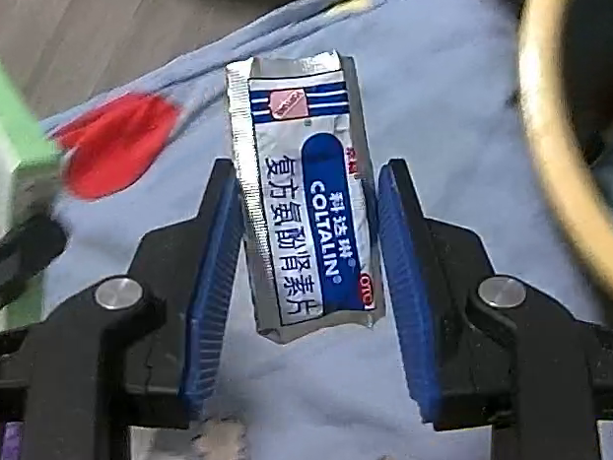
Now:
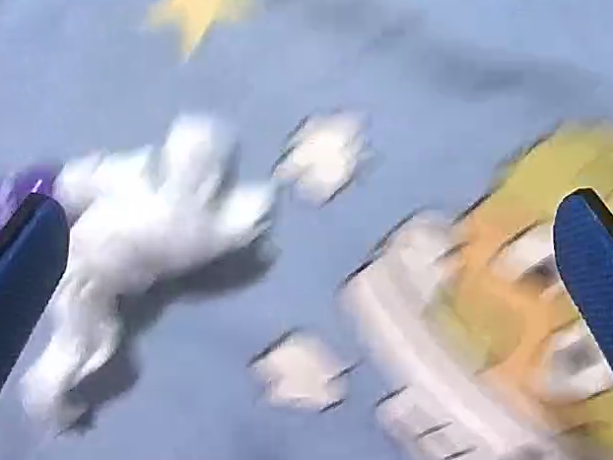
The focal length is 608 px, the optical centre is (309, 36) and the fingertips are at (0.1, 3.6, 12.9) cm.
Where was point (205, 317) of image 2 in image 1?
out of view
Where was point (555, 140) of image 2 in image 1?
out of view
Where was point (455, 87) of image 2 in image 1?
[310, 419]
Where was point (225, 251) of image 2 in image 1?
out of view
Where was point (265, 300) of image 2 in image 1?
out of view
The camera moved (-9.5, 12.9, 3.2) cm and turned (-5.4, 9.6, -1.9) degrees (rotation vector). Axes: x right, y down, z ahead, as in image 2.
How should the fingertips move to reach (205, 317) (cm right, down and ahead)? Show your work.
Match in image 1: out of view, so can't triangulate
Depth ≈ 20.0 cm
Right of the camera ≈ -3.8 cm
Down from the camera ≈ 10.1 cm
Offset = (right, down, depth) − fingertips = (-3.8, 10.1, 20.0) − (0.1, 3.6, 12.9) = (-3.9, 6.5, 7.1) cm
Between the fingers? no
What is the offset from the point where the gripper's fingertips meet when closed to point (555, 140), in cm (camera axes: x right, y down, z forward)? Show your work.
Match in image 1: out of view, so can't triangulate
Depth ≈ 19.6 cm
Right of the camera ≈ 8.5 cm
Down from the camera ≈ 3.6 cm
Offset = (right, down, depth) − fingertips = (8.5, 3.6, 19.6) − (0.1, 3.6, 12.9) = (8.4, 0.0, 6.7) cm
Between the fingers? no
